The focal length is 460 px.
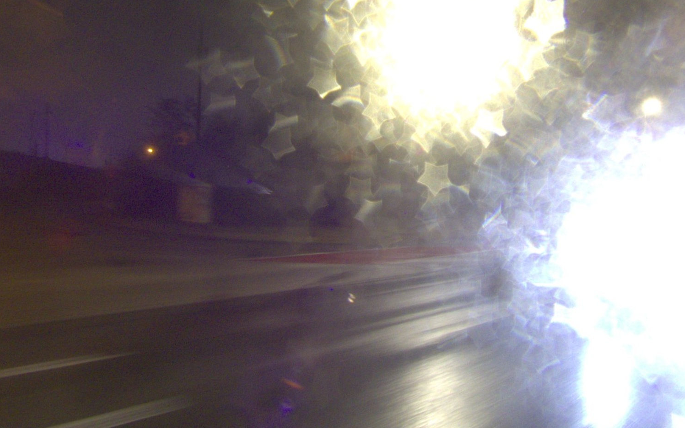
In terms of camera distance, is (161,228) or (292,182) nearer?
(161,228)

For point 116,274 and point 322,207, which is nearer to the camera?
point 116,274

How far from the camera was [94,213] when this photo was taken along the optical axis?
31.0 metres

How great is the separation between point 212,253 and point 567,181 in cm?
4625

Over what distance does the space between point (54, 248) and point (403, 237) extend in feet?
41.8

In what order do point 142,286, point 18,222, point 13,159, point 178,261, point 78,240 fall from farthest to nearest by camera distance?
1. point 13,159
2. point 18,222
3. point 78,240
4. point 178,261
5. point 142,286

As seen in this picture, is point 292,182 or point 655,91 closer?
point 292,182

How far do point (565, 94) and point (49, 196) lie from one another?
52.5 meters

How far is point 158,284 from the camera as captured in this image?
8.43 m

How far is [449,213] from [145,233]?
19.9 meters

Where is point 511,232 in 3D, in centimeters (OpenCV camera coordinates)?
(834, 88, 2207)

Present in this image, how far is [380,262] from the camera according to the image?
12124 millimetres

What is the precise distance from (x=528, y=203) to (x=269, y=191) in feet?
93.0

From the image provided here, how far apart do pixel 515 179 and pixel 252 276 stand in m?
45.8

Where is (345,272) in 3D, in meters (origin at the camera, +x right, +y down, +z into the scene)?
(0.08, 1.23, 9.95)

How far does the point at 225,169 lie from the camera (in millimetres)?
24888

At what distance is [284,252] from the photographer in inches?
571

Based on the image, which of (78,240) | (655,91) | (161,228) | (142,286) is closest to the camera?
(142,286)

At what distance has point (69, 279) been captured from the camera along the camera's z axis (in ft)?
28.9

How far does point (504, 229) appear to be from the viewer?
23.2 m

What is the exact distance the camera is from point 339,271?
10309mm

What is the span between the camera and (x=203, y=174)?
95.8 feet

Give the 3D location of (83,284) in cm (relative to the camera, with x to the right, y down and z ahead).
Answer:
(-455, 119, 834)
